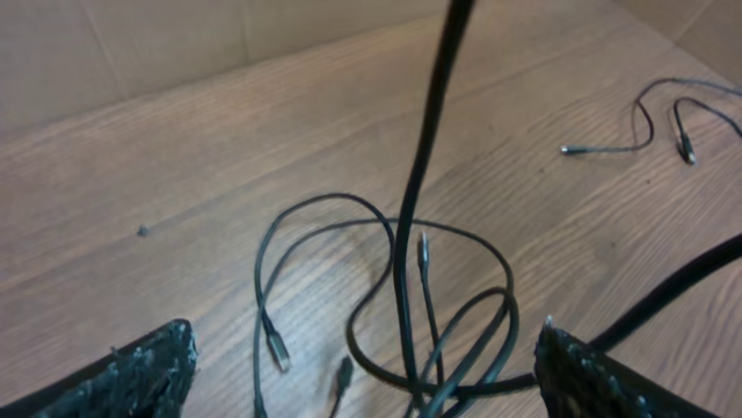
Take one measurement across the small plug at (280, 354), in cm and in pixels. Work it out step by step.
Physical span: about 3.4 cm
Edges: (269, 332), (288, 370)
Span in the image = sqrt((288 - 269)^2 + (370 - 332)^2) = 42 px
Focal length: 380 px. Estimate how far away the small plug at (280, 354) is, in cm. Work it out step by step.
Depth = focal length * physical span / span in the image = 380 * 3.4 / 42 = 30.8 cm
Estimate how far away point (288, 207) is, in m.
0.380
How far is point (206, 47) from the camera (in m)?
0.429
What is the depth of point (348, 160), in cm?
42.5
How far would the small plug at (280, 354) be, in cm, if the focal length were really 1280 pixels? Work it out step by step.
Depth = focal length * physical span / span in the image = 1280 * 3.4 / 42 = 103.6 cm
